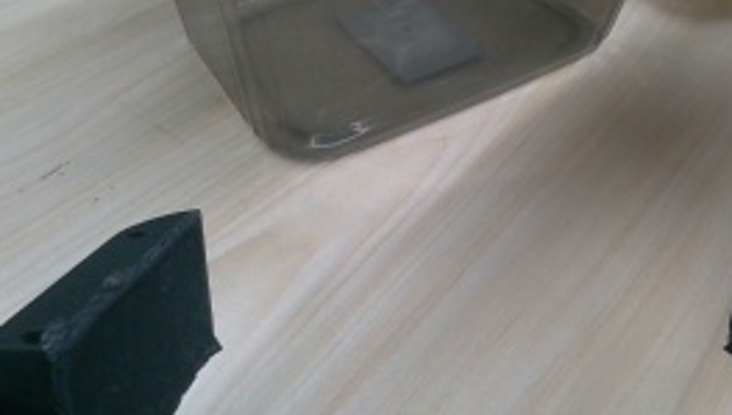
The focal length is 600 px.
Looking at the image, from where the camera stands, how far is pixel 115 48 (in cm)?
30.8

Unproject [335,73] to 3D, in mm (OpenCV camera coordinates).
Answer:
(-11, -50, 225)

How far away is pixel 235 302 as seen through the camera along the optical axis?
214 mm

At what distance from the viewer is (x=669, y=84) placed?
288mm

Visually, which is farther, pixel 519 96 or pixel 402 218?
pixel 519 96

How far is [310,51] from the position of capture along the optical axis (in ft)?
0.700

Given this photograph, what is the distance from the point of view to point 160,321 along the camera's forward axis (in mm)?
80

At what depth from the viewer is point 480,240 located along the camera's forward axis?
0.751 feet

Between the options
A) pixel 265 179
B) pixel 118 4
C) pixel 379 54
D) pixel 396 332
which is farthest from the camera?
pixel 118 4

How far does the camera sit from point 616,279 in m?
0.216

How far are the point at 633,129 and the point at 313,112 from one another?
0.481 ft

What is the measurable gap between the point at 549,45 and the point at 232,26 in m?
0.151

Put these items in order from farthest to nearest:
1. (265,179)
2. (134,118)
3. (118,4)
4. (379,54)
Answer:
(118,4), (134,118), (265,179), (379,54)

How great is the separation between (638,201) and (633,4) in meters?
0.156

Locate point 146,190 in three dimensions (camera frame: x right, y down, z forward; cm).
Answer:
(-8.7, -0.7, 24.7)

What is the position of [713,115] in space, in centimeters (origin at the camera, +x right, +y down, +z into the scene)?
(16.6, -4.4, 27.4)

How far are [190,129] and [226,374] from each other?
0.389 feet

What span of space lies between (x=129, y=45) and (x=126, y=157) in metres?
0.081

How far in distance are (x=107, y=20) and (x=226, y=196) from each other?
5.79 inches

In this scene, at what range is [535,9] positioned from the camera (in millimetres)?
253

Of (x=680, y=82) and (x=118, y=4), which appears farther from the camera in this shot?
(x=118, y=4)

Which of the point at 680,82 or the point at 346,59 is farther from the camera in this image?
the point at 680,82

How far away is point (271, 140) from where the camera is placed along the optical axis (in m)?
0.250
